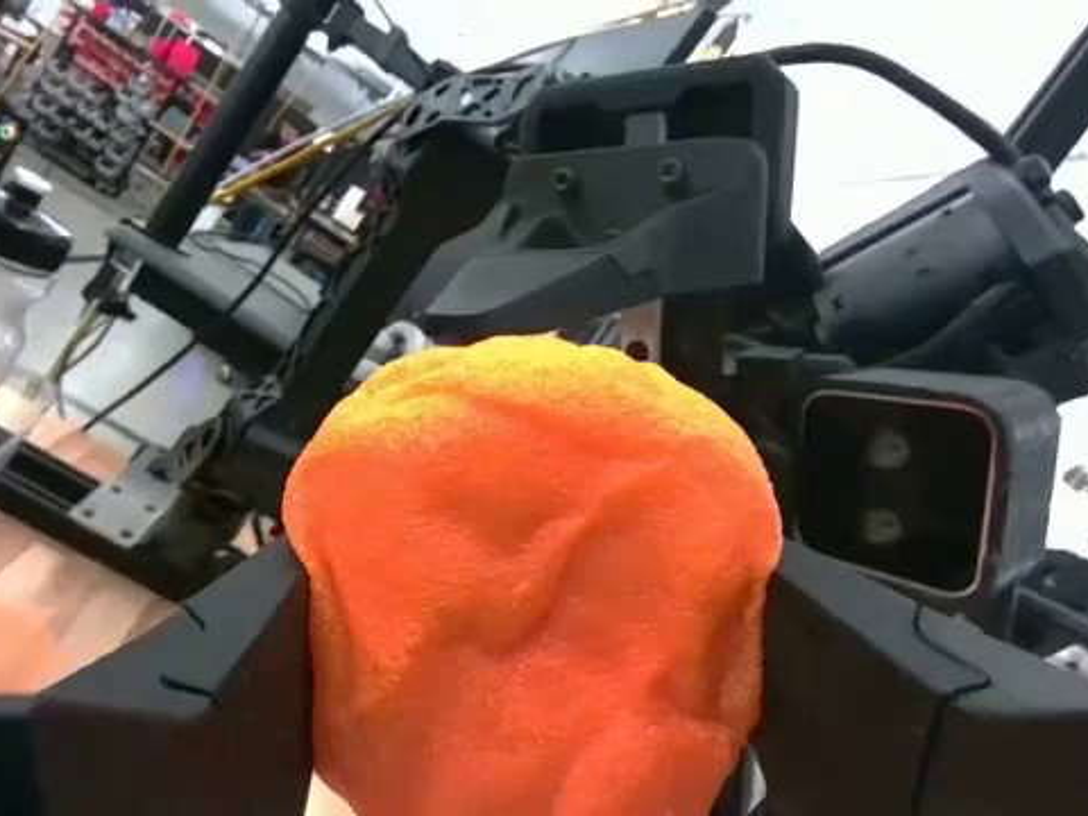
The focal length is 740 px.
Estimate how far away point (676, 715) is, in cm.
8.3
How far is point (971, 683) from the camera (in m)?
0.061
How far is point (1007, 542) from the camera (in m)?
0.150
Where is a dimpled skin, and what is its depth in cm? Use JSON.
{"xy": [531, 513], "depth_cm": 8.2}
